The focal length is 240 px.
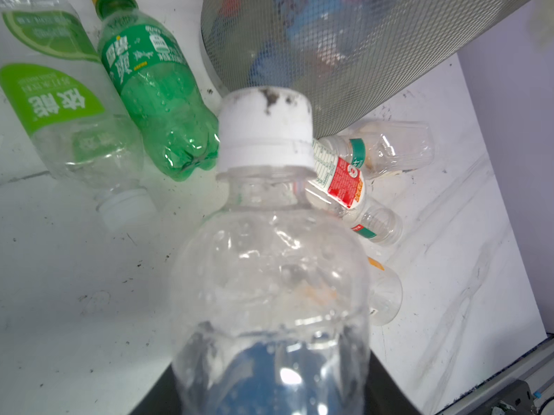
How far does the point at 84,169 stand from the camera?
147mm

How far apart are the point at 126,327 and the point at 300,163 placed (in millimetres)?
185

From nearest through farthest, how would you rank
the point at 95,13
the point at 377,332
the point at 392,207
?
the point at 95,13 < the point at 377,332 < the point at 392,207

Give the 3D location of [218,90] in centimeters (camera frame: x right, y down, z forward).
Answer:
(-6.3, -11.9, 25.5)

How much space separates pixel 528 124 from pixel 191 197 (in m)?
0.714

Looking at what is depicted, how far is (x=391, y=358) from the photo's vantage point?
0.278 metres

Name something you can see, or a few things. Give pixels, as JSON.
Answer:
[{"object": "white-capped bottle", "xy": [266, 274]}]

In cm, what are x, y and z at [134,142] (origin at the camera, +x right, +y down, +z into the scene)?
(-10.1, -4.3, 16.6)

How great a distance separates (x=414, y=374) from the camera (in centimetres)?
28.7

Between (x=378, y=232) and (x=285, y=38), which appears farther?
(x=378, y=232)

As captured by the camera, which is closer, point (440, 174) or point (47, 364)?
point (47, 364)

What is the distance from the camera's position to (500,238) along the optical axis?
456mm

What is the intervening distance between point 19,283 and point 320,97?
0.256 meters

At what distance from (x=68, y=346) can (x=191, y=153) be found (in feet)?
0.492

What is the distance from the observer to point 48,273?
0.165 m

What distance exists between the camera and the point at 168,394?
6.3 cm

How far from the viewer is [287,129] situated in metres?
0.073

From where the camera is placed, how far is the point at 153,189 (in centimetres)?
20.7
